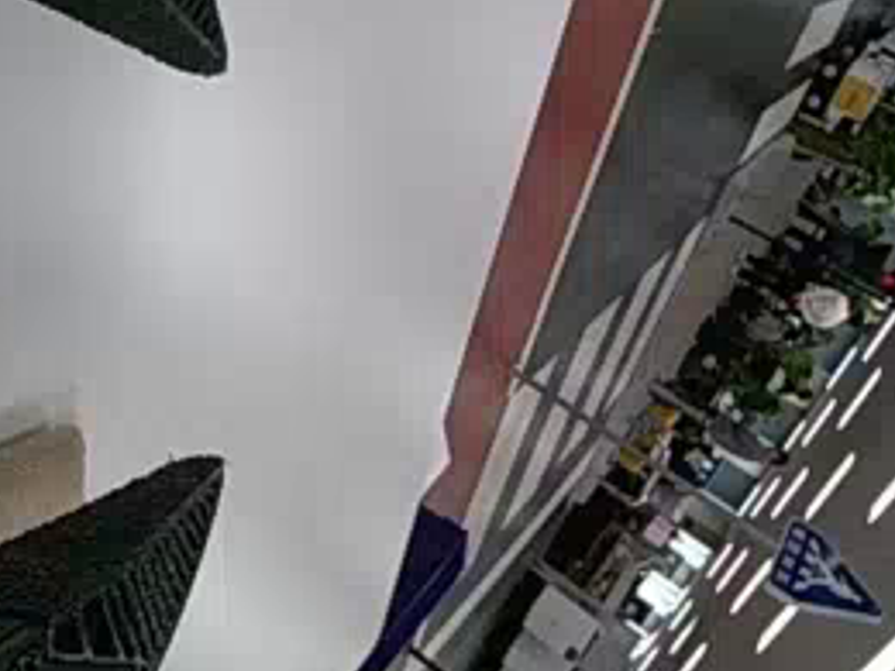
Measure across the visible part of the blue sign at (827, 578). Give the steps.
Actual size ≈ 45.9 cm
Endpoints: (778, 554), (877, 603)
Size in pixels = √((877 − 778)² + (603 − 554)²) = 110 px
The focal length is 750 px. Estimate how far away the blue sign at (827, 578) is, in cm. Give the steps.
Distance = focal length × actual size / size in pixels = 750 × 45.9 / 110 = 313.0 cm
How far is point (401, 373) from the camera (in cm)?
58.7
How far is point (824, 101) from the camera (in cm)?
844.8
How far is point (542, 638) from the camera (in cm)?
859.6
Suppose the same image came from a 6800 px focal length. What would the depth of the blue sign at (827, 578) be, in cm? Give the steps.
Distance = focal length × actual size / size in pixels = 6800 × 45.9 / 110 = 2837.5 cm
